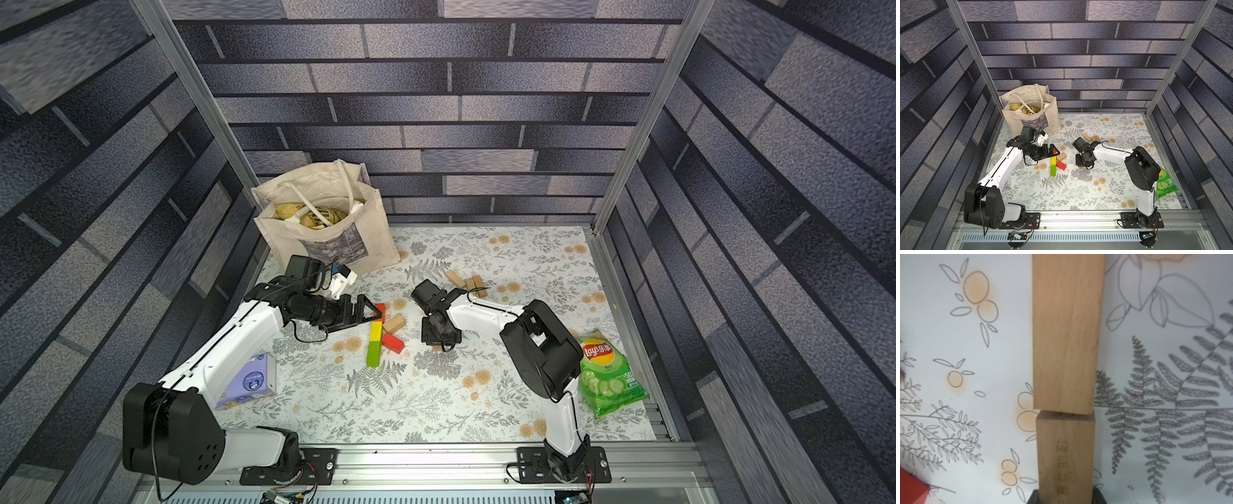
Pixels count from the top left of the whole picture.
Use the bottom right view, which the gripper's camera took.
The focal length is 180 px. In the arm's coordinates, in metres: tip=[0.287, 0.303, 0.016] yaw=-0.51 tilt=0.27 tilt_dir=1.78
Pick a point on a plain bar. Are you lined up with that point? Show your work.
Plain bar: pixel (1065, 457)
Where the gripper would land: (1064, 499)
Offset right in the picture ≈ 0.002 m
Offset up in the picture ≈ 0.030 m
Picture right, in the arm's axes = (cos(yaw), sin(yaw)) = (cos(-0.51), sin(-0.51)) = (0.873, -0.488)
Picture up, in the arm's axes = (-sin(yaw), cos(yaw)) = (0.488, 0.873)
Move = offset right × picture right + offset up × picture up = 0.002 × (0.873, -0.488) + 0.030 × (0.488, 0.873) = (0.016, 0.025) m
New position = tip + move = (0.287, 0.303) + (0.016, 0.025) = (0.303, 0.328) m
Distance to move = √(0.016² + 0.025²) = 0.030 m
Lined up (within 0.02 m)? 0.030 ≥ 0.02, so no
